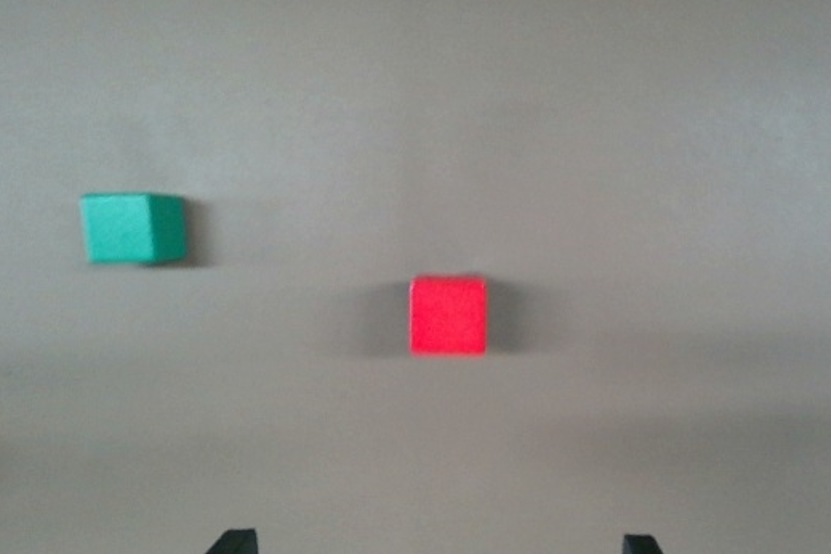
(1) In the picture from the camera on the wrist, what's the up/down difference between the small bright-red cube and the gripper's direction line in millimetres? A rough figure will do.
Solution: up: 41
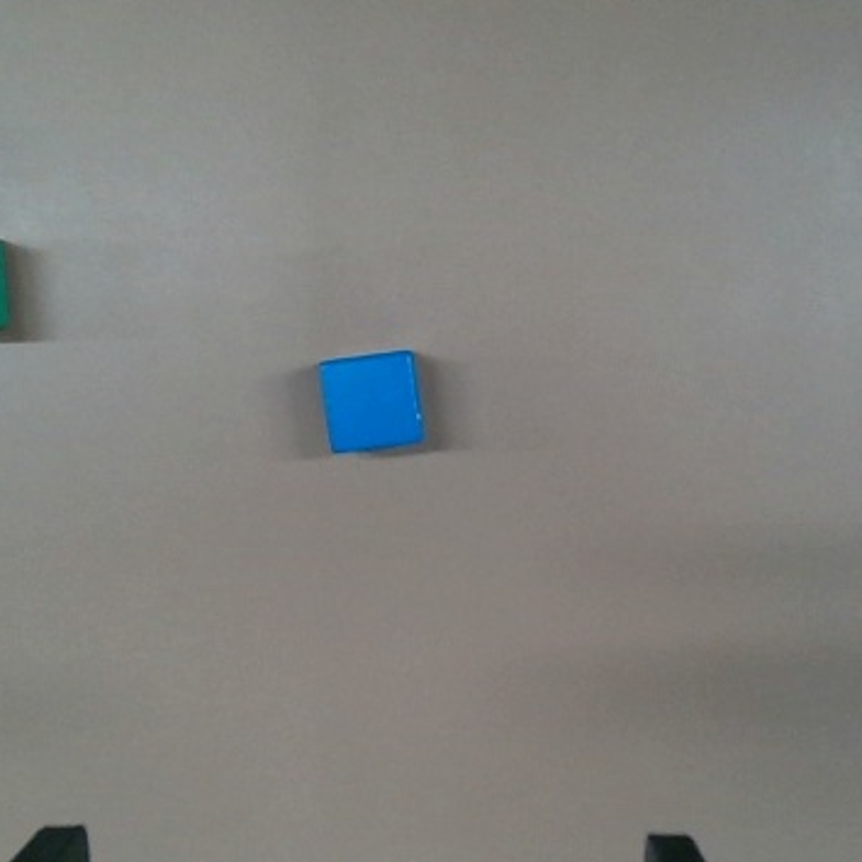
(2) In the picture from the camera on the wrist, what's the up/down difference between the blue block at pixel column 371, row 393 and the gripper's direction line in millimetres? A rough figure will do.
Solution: up: 83
